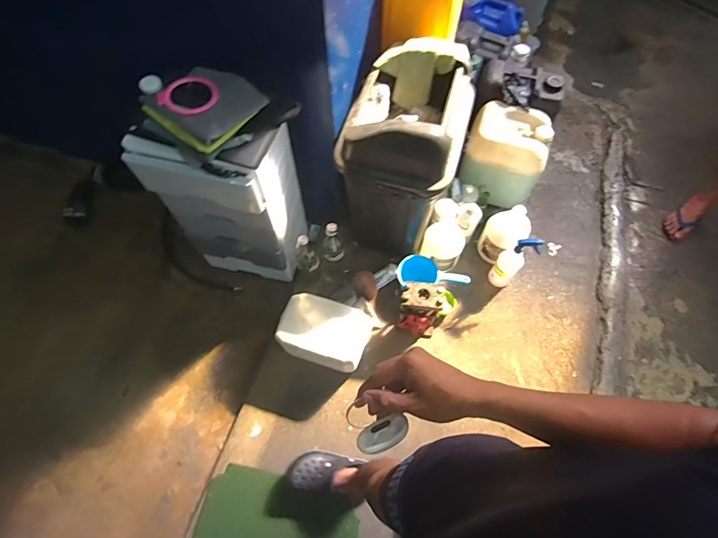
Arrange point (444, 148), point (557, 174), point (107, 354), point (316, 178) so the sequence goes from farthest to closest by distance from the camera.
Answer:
point (557, 174) > point (107, 354) > point (316, 178) > point (444, 148)

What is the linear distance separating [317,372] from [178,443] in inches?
20.29

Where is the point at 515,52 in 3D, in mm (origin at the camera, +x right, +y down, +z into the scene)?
(642, -885, 1642)

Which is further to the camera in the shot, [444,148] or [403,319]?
[403,319]

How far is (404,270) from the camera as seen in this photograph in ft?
4.991

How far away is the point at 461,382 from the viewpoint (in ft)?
1.443

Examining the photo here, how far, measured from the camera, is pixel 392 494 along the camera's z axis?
72.6 centimetres

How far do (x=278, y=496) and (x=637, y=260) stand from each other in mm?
1605

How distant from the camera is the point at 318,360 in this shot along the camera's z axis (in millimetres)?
1347

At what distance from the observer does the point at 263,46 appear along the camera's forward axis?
1049 mm

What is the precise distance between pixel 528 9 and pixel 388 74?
1250 mm

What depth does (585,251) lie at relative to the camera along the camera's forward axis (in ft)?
5.398

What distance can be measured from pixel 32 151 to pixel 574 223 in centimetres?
274.5

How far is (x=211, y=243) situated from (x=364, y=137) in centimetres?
68.9

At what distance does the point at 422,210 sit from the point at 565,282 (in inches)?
26.96

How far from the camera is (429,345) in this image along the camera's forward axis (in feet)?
4.928

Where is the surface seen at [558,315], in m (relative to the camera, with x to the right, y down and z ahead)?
(0.764, 0.177, 1.528)

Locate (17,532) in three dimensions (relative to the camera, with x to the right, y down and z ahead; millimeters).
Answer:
(-1038, 803, 1275)

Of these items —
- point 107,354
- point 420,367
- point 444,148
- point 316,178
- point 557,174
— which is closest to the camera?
point 420,367

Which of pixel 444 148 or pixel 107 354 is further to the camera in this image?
pixel 107 354

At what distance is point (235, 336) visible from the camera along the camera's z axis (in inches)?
60.89

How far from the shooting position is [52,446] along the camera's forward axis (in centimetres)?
141.1

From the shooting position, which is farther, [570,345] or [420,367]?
[570,345]
